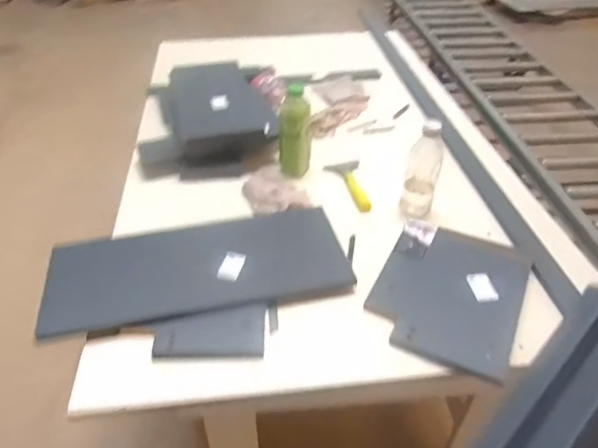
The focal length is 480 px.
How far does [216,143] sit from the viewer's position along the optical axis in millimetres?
1233

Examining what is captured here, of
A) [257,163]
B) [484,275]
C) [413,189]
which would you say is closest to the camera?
[484,275]

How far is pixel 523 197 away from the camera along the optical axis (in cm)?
122.2

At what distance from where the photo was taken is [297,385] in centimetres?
80.4

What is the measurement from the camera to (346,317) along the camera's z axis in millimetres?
909

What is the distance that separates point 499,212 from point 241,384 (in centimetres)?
75.2

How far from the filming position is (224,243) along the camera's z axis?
103.0 centimetres

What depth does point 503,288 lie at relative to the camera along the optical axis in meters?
0.940

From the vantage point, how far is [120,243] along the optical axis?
1023 millimetres

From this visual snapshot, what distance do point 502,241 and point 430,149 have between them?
273mm

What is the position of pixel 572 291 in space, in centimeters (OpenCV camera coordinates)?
(54.6, 13.5, 96.6)

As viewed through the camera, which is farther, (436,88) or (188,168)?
(436,88)

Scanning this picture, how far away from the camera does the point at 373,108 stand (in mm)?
1585

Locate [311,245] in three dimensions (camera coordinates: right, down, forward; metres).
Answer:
(0.026, 0.046, 1.019)

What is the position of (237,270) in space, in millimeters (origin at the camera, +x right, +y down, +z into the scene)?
(-125, 93, 963)

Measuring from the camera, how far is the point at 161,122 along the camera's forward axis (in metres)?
1.474

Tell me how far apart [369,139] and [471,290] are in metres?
0.649

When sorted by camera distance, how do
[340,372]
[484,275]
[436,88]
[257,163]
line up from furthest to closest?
[436,88], [257,163], [484,275], [340,372]

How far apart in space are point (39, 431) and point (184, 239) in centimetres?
83.9

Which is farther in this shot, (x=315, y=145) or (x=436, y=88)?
(x=436, y=88)

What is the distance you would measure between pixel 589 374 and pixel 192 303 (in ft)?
2.441

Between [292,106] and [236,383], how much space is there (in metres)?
0.672
